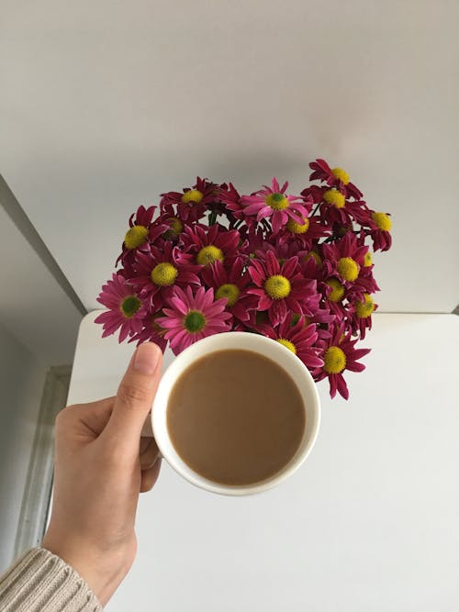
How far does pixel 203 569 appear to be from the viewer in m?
0.69

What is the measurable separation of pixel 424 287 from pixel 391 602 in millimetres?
455

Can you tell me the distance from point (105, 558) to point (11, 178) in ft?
1.39

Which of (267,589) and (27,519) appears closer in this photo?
(267,589)

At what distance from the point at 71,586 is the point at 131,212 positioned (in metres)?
0.41

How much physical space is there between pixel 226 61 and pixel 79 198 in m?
0.27

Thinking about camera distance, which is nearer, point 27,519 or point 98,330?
point 98,330

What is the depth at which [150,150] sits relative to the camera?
52 centimetres

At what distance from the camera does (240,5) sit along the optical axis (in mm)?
375

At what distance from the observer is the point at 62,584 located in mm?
410

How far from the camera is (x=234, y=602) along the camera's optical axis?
686 mm

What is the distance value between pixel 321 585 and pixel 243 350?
48 centimetres

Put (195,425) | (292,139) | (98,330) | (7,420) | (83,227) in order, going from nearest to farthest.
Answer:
(195,425), (292,139), (83,227), (98,330), (7,420)

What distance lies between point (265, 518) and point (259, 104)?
0.56 metres

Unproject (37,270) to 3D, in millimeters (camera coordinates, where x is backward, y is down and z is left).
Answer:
(-808, -59, 315)

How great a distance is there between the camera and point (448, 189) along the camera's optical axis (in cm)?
56

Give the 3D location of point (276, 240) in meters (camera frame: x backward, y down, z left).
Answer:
(-0.44, -0.06, -0.04)

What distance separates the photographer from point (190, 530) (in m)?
0.71

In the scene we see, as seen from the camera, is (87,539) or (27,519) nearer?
(87,539)

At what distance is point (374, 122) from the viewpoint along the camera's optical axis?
0.47 metres

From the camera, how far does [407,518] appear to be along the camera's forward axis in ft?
2.36

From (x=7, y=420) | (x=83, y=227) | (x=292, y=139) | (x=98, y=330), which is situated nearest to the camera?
(x=292, y=139)

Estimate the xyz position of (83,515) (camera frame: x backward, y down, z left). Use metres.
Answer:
(-0.42, 0.18, 0.12)
